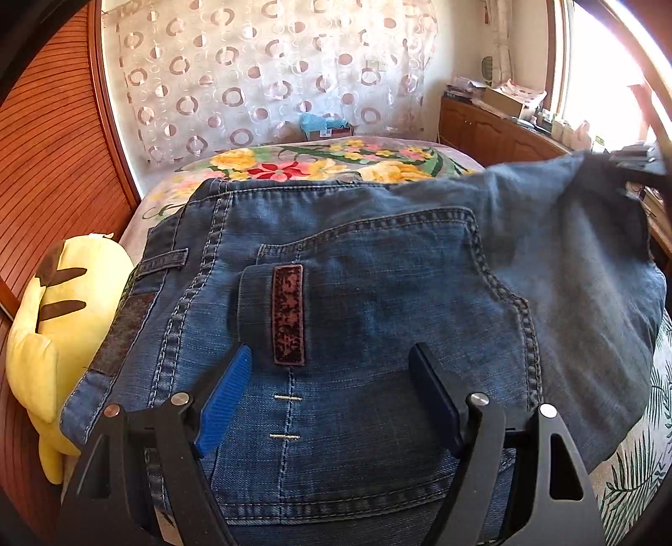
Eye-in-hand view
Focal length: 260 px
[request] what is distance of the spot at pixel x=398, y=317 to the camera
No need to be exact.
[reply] 0.12 m
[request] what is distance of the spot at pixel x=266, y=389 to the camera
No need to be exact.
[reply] 0.10 m
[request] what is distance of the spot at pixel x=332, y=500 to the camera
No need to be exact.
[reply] 0.07 m
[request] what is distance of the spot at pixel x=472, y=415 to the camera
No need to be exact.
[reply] 0.06 m
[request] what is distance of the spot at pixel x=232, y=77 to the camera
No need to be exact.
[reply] 1.15 m
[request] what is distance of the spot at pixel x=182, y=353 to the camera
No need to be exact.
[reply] 0.11 m
